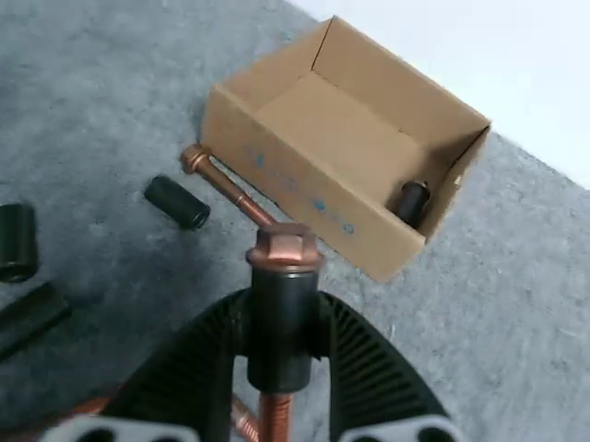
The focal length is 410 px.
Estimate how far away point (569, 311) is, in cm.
29.9
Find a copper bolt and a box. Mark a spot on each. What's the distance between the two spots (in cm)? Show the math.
Copper bolt: at (195, 158), depth ≈ 25.5 cm
Box: at (330, 122), depth ≈ 33.2 cm
Offset across the image ≈ 9.6 cm
Depth offset = 33.2 − 25.5 = 7.7 cm
Total distance = √(offset across the image² + depth offset²) = √(9.6² + 7.7²) = 12.3 cm
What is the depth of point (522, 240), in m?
0.33
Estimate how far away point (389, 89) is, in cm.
33.5
